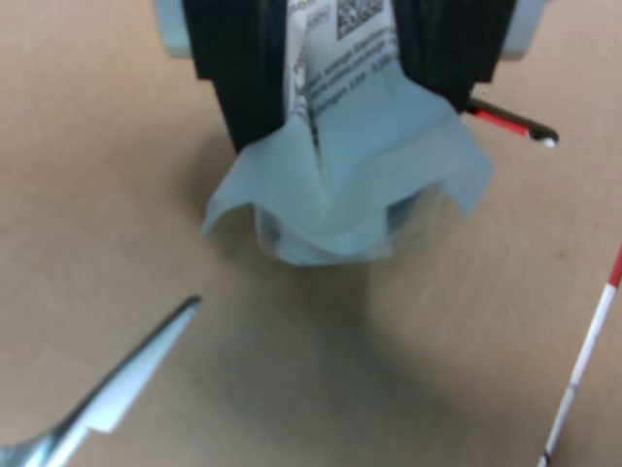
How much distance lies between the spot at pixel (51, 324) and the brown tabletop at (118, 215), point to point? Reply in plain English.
distance from the spot at pixel (51, 324) to the brown tabletop at (118, 215) is roughly 2.8 cm
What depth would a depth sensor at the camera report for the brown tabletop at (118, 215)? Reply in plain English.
The distance from the camera to the brown tabletop at (118, 215) is 13.8 cm.
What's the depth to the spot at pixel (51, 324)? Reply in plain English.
From the lens, the spot at pixel (51, 324) is about 12.6 cm away.
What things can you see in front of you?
I can see a crumpled pale wrapper with printed text, a pointed silver metal tool, a thin red and white stick, and a dark object with a red part, all over a brown surface.
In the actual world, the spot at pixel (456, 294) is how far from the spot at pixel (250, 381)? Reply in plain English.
The spot at pixel (250, 381) lies at a distance from the spot at pixel (456, 294) of about 4.6 cm.
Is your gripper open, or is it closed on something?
It is closed on a pale wrapper with printing on it.
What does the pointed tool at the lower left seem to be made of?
Shiny metal
